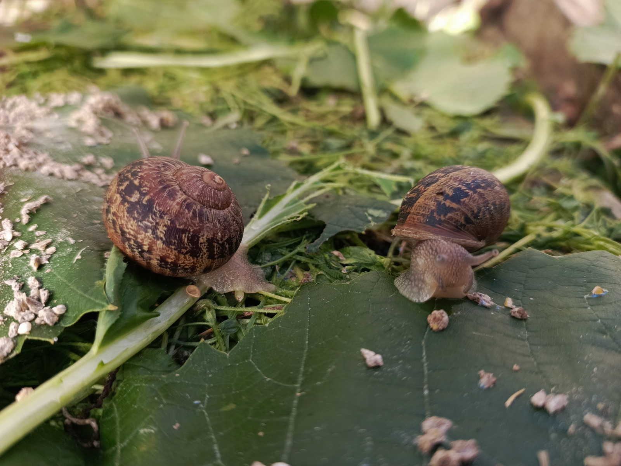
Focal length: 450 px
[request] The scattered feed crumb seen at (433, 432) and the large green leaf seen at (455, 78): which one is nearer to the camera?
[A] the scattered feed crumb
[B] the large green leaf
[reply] A
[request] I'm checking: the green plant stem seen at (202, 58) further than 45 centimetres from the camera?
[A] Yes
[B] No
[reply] B
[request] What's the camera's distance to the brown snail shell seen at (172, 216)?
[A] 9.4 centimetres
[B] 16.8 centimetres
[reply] A
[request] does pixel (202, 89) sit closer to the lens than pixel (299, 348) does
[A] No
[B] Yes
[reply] A
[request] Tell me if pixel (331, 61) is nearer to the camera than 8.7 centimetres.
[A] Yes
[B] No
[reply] B
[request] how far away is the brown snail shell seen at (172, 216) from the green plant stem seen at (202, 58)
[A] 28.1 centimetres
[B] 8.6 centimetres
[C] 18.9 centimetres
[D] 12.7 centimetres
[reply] D
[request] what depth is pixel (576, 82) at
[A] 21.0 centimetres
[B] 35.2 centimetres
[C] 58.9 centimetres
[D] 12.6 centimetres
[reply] A
